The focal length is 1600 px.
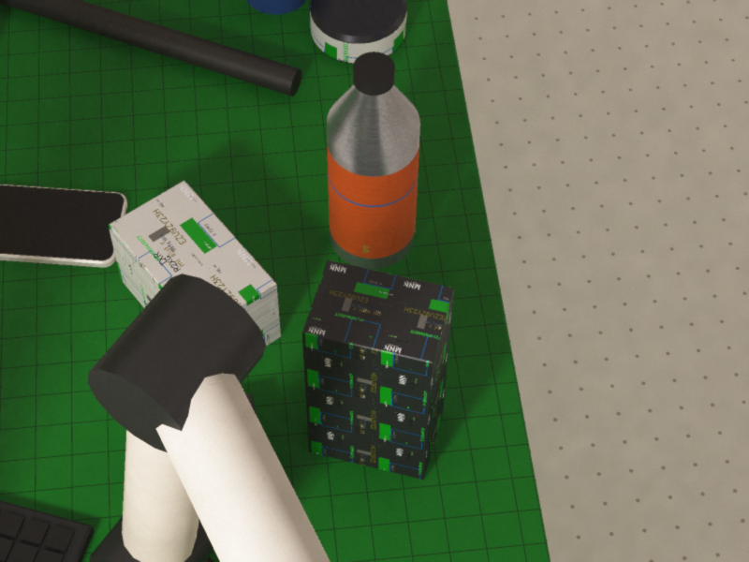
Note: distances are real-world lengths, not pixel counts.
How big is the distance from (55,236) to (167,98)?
0.562 ft

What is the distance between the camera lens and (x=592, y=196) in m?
2.121

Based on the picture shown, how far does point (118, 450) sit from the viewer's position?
119.1 centimetres

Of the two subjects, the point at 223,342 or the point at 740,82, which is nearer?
the point at 223,342

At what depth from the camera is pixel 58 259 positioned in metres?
1.278

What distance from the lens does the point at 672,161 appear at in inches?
84.80

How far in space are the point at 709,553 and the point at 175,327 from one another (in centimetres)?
121.4

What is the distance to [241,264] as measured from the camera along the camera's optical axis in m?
1.193

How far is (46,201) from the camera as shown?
130.9 cm

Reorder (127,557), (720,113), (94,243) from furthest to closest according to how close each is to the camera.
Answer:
(720,113) > (94,243) > (127,557)

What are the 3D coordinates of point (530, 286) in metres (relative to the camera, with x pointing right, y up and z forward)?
(0.199, -0.007, 2.040)

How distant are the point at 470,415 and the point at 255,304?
183mm

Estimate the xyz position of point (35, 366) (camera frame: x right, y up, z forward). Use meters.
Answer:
(-0.262, -0.066, 1.231)

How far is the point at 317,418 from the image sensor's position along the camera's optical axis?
3.750 ft

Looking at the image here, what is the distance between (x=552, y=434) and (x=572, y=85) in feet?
1.815

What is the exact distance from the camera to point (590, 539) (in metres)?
1.845

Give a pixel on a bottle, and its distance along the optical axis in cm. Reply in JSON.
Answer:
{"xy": [373, 167], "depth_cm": 117.3}

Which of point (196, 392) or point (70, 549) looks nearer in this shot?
point (196, 392)
